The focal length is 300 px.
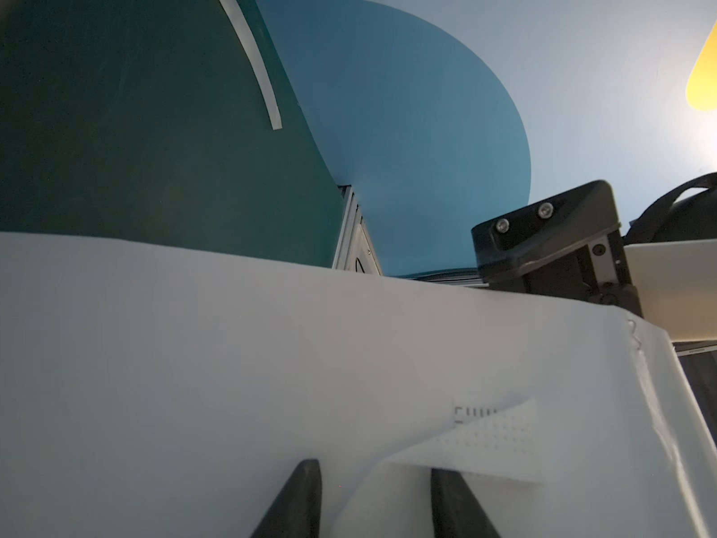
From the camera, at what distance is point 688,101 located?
0.387 m

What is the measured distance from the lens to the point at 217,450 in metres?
0.103

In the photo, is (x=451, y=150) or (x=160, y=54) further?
(x=451, y=150)

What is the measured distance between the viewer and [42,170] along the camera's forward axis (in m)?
0.165

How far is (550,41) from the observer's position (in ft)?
1.194

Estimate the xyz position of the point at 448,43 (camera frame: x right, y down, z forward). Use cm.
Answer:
(11.4, -26.0, 38.0)

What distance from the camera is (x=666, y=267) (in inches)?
5.57

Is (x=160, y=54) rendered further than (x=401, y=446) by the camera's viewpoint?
Yes

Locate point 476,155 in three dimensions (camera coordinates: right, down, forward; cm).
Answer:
(19.6, -17.4, 49.4)

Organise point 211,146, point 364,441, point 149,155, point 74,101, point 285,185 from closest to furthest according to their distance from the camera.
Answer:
point 364,441 → point 74,101 → point 149,155 → point 211,146 → point 285,185

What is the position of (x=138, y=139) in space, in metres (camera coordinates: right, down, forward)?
(-0.140, -0.078, 0.210)

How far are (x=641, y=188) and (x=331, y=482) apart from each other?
2.147 ft

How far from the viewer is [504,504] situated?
3.25 inches

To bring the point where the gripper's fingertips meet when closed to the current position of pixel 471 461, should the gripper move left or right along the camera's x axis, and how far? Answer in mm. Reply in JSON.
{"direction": "right", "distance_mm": 28}

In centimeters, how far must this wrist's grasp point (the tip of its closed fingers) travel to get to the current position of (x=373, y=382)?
2.3

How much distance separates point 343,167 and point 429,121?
165 millimetres

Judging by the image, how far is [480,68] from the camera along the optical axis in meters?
0.396

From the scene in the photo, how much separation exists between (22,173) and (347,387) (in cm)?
18.2

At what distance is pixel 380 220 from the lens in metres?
0.642

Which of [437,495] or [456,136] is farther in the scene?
[456,136]

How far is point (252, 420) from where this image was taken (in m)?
0.106

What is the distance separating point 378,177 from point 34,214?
1.512 feet

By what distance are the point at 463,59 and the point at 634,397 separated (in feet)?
1.366

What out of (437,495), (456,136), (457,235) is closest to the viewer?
(437,495)

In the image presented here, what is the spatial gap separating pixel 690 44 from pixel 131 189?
1.944ft

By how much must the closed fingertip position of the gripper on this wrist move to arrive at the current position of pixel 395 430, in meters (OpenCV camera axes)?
(0.005, -0.004, 0.007)
